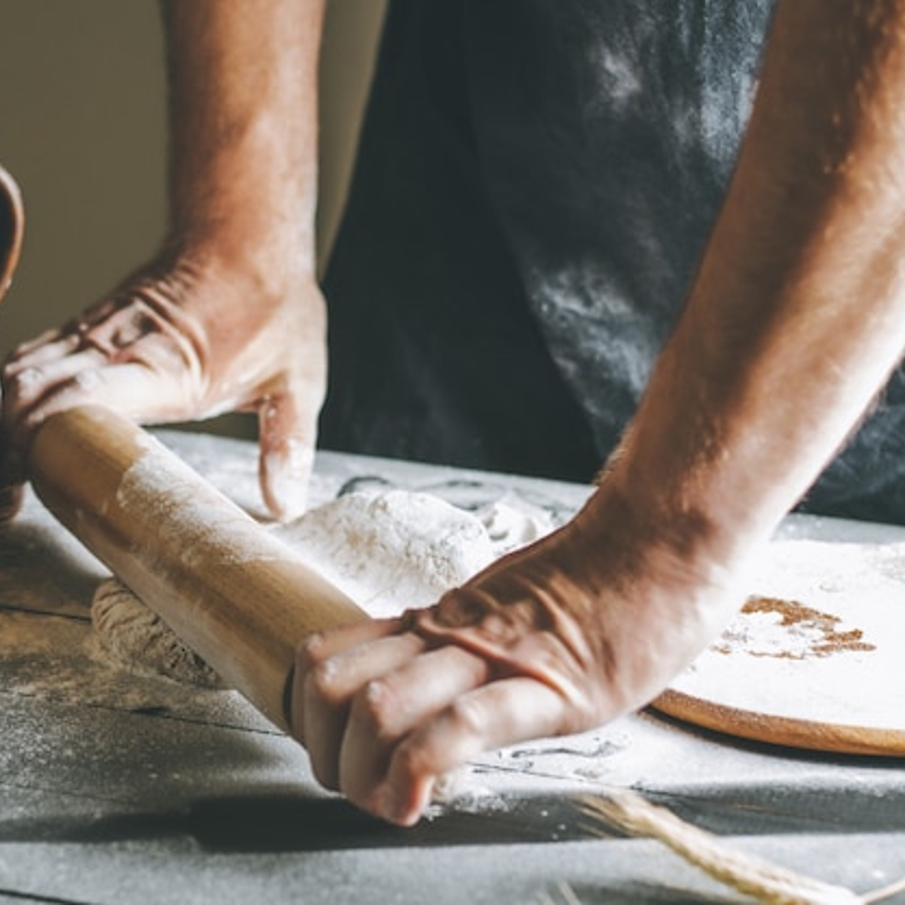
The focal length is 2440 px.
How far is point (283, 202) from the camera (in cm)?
139.7
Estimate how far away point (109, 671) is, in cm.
113.4
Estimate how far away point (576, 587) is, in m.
1.011
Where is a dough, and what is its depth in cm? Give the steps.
Position in the image: (352, 558)
Endpoints: (100, 641), (543, 515)
Apparent size = sqrt((543 - 100)^2 + (641 - 515)^2) = 461 px
Physical size: about 22.1 cm
Depth = focal length * physical size / apparent size = 2440 * 22.1 / 461 = 117.0 cm
